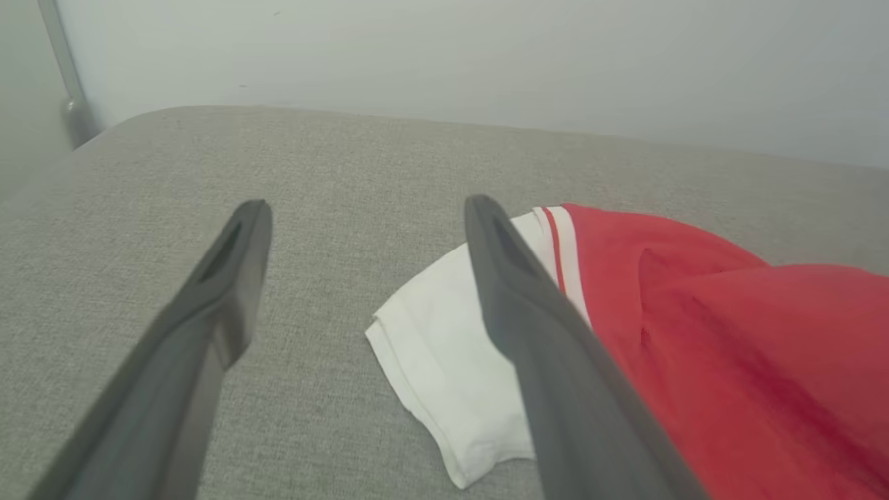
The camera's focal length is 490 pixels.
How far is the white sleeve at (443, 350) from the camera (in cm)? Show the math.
Physical size ≈ 8.9 cm
Edges: (412, 280), (494, 465)
Apparent size = √((494 - 412)² + (465 - 280)²) = 202 px
Distance = focal length × physical size / apparent size = 490 × 8.9 / 202 = 21.6 cm
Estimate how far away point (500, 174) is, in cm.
38.7
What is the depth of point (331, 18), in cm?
64.7
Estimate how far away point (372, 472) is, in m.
0.196
